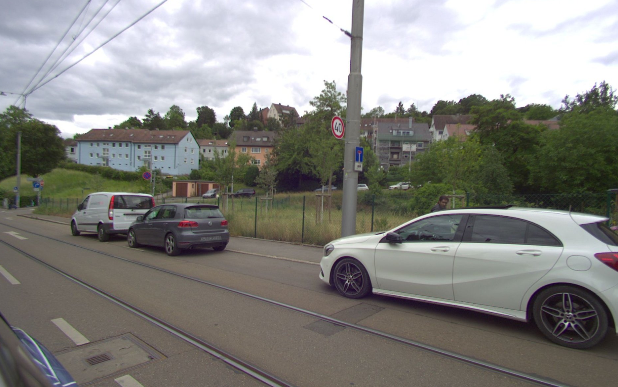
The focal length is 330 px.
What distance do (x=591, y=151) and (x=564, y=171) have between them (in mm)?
3013

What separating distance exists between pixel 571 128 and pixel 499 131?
7664 millimetres

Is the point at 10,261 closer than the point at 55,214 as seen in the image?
Yes

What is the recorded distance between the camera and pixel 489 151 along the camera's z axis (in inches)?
1493

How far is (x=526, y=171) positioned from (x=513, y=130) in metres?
7.62

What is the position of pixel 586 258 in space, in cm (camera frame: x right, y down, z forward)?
(282, 64, 341)

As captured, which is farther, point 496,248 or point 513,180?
point 513,180

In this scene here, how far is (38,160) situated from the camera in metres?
59.7

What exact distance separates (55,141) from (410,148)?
73.9 meters

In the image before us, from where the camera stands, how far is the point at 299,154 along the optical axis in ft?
180

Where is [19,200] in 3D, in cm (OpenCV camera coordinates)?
(-4226, 98, 4733)

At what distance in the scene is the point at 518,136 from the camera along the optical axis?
40862mm

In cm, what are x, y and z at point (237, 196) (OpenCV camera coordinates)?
(-1166, 49, 5359)

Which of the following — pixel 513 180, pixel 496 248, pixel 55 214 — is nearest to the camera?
pixel 496 248

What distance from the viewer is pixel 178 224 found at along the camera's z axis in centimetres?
881

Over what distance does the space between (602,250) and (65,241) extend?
51.3ft

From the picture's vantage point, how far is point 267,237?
485 inches

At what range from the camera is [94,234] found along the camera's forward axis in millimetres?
12865

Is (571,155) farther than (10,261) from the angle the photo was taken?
Yes

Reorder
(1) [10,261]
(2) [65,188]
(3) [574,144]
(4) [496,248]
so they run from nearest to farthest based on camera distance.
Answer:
(4) [496,248], (1) [10,261], (3) [574,144], (2) [65,188]

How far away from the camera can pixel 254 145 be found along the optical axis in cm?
7818

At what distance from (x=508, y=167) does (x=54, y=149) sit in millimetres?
77099

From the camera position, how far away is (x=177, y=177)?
78735 mm
